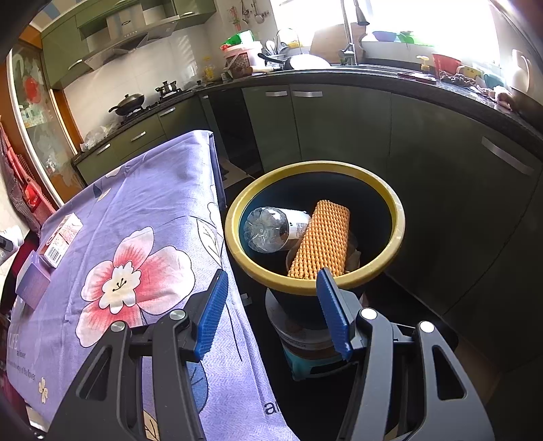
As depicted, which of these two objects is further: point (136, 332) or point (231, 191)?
point (231, 191)

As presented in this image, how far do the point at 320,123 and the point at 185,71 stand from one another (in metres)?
1.991

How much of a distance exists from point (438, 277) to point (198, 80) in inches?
91.10

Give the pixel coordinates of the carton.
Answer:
(61, 241)

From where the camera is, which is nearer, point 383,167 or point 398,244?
point 398,244

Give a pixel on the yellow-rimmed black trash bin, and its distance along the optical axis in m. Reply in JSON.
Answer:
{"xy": [316, 166], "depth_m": 0.332}

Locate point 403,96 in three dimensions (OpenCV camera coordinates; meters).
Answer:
(0.303, -0.289, 0.337)

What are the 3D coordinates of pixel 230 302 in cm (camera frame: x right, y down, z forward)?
(-3.5, 6.9, 17.3)

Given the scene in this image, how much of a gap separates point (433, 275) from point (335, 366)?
0.441 meters

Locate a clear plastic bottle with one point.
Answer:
(272, 229)

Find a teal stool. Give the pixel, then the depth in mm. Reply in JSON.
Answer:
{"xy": [305, 356], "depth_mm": 412}

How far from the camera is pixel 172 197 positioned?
0.868ft

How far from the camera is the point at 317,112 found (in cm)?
61.5

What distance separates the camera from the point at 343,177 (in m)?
0.318

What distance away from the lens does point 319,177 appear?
13.32 inches

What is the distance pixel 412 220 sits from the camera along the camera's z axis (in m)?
0.517

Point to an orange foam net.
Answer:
[322,237]

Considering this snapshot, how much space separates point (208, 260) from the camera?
193mm

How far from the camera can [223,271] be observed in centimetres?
11.8

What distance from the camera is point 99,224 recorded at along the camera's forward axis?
27.6cm

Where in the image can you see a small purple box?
[32,285]

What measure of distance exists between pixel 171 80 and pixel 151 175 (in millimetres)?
2093

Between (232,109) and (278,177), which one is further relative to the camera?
(232,109)
